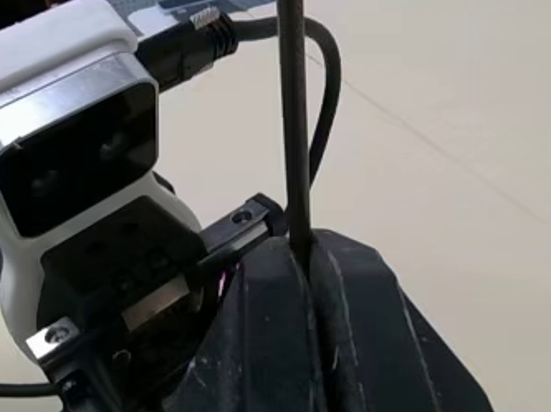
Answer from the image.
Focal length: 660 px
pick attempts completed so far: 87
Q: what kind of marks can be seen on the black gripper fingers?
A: scratches
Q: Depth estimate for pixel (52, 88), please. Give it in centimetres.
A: about 13.6 cm
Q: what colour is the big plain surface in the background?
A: it's a pale cream or beige colour.
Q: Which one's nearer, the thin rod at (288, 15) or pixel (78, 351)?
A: the thin rod at (288, 15)
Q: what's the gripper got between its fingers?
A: it's holding a thin, dark rod.
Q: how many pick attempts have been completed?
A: 87 pick attempts
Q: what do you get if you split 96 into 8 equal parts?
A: each part would be 12.
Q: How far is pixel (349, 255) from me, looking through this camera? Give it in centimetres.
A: about 8.3 cm
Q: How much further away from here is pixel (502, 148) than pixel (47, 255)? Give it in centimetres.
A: about 33.3 cm
